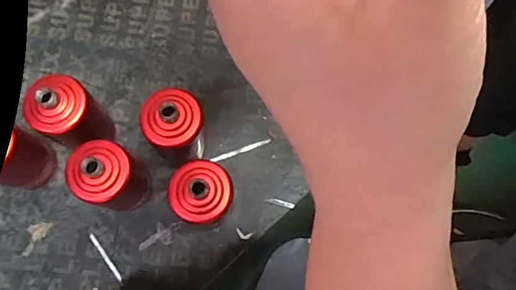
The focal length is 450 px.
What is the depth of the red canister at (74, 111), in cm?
65.2
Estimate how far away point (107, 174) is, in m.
0.602
